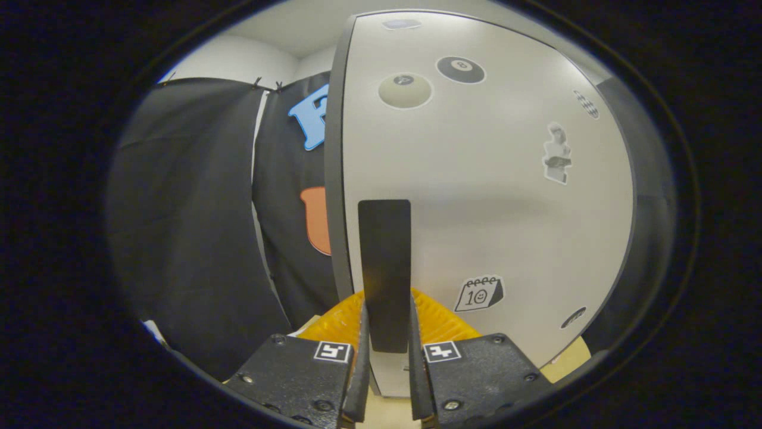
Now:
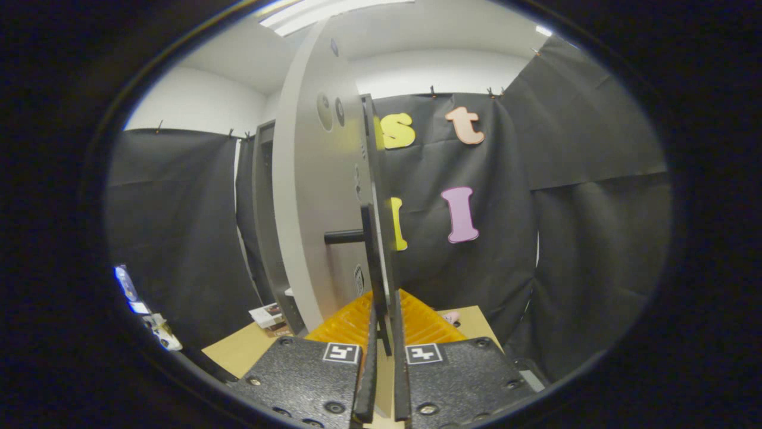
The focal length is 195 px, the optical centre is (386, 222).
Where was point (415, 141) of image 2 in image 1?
hidden
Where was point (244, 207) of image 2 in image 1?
[263, 177]
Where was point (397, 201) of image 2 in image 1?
hidden
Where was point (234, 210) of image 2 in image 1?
[249, 180]
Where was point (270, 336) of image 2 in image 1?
hidden
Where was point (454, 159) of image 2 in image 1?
hidden
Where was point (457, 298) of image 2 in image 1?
hidden
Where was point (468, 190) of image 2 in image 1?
hidden
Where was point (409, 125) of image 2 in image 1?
hidden
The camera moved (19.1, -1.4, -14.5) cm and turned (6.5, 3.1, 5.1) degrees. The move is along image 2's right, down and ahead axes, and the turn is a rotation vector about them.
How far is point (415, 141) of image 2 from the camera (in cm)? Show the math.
Match in image 1: hidden, so can't triangulate
Depth by eye ~ 95.3 cm
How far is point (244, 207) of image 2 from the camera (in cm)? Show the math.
Match in image 1: (263, 177)
Lens distortion: too large to triangulate
Depth by eye ~ 105.4 cm
